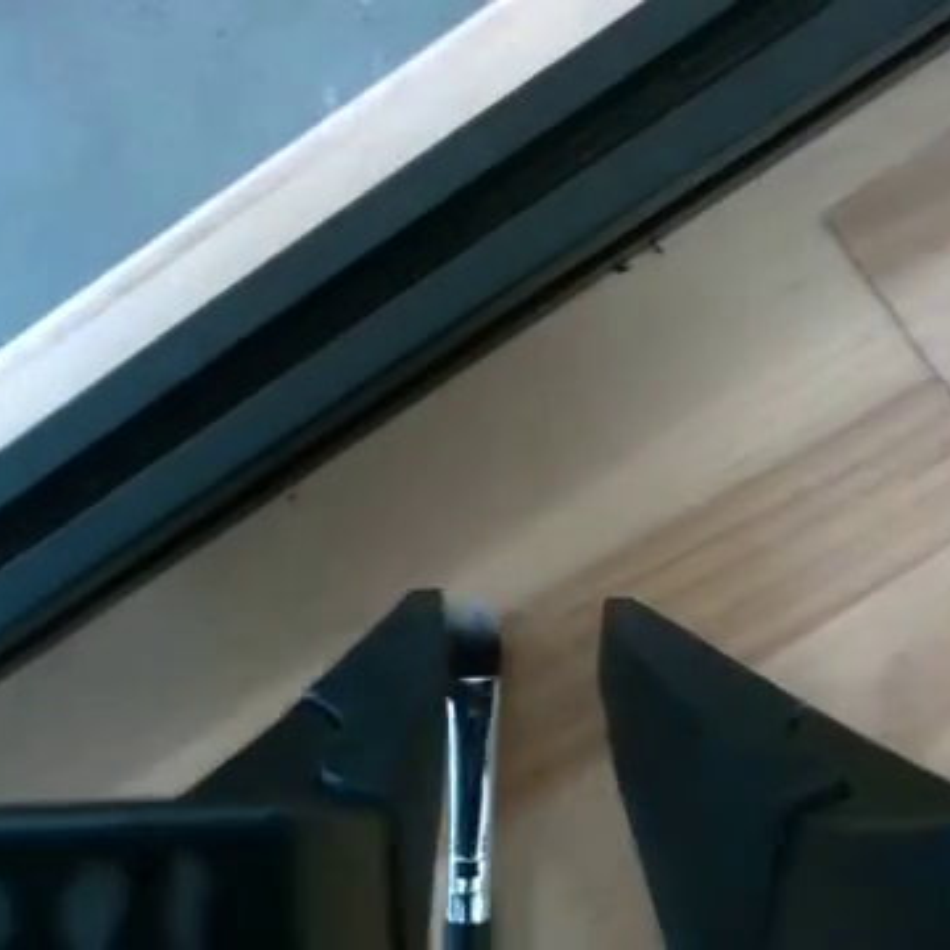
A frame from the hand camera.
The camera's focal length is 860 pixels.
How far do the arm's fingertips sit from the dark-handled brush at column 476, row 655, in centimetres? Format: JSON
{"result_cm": 0.8}
